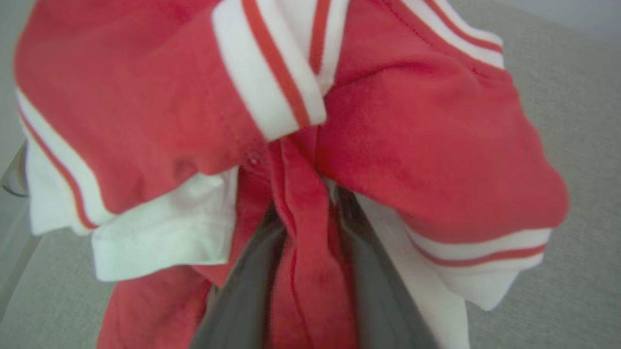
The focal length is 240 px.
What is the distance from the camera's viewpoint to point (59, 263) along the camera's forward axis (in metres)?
0.139

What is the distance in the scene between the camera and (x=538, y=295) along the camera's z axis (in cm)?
11.6

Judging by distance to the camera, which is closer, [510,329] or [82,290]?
[510,329]

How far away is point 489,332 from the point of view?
113 mm

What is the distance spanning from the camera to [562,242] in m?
0.123

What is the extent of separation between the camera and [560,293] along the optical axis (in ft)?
0.381

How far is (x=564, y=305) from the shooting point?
114 mm

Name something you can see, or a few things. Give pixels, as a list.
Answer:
- red garment (426, 145)

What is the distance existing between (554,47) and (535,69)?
0.035 m

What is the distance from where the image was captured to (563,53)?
0.541 ft

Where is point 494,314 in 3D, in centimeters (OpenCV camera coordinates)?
(9.3, 6.6, 11.5)

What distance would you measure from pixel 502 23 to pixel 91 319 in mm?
350

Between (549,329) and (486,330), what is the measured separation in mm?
34

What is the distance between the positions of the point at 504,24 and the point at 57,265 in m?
0.361

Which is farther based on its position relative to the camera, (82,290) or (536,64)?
(536,64)

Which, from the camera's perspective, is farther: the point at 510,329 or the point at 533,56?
the point at 533,56

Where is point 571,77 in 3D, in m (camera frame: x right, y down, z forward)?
(0.186, -0.078, 0.157)

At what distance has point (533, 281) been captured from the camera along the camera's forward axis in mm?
118
